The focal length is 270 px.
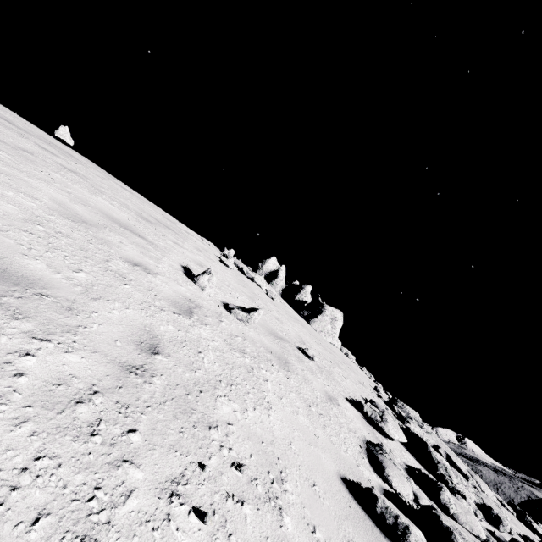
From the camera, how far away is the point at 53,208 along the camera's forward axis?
12.6 ft

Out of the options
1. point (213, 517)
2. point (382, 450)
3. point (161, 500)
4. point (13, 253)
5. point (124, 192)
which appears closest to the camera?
point (161, 500)

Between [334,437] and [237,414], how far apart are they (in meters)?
1.83

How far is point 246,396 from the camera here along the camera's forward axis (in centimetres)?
287

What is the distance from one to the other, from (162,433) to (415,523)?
317 centimetres

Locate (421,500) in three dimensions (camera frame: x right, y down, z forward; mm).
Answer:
(1935, 2960, 3488)

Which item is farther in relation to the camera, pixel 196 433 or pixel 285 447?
pixel 285 447

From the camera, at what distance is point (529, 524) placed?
10.8m

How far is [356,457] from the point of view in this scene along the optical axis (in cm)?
347

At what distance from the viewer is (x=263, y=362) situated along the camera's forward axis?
430 centimetres

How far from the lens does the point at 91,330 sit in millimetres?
2088

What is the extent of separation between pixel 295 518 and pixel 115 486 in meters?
1.26

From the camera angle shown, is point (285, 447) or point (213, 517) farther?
point (285, 447)

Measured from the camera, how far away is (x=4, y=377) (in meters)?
1.33

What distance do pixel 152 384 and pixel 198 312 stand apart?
219 cm

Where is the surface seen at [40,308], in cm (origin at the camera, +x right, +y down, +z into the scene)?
(-163, 27, 192)

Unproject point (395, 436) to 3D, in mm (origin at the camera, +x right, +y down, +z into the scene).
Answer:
(2529, 3374, 5523)

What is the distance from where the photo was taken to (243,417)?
2.49 metres

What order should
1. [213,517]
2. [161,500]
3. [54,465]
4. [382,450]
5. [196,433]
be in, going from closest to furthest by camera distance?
[54,465] → [161,500] → [213,517] → [196,433] → [382,450]

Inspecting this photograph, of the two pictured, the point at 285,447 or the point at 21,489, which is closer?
the point at 21,489

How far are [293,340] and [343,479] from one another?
201 inches

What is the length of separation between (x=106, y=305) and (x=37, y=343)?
934mm

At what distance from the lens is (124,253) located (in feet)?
13.9
